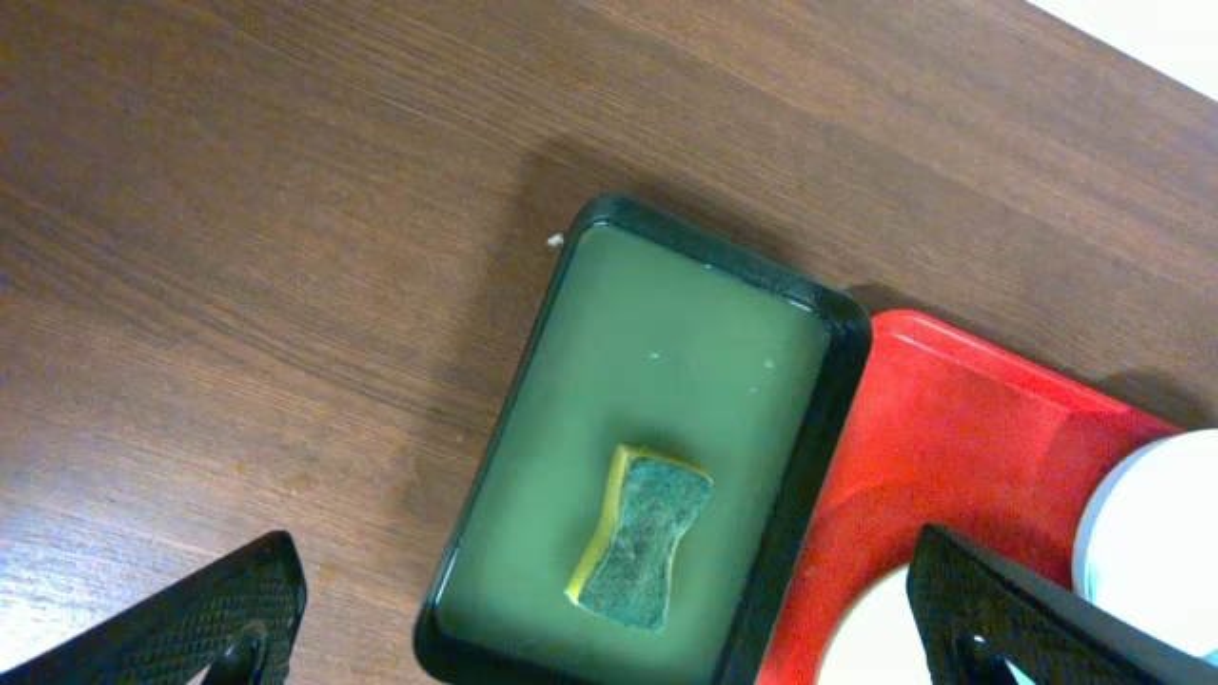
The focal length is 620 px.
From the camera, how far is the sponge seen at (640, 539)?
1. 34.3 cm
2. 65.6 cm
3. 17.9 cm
1.
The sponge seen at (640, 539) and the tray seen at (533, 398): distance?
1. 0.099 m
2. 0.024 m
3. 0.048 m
1.
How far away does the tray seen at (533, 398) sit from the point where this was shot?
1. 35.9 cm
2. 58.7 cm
1.
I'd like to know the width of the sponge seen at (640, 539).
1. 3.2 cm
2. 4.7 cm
2.
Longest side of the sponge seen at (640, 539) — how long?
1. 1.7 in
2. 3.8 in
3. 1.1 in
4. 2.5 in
2.
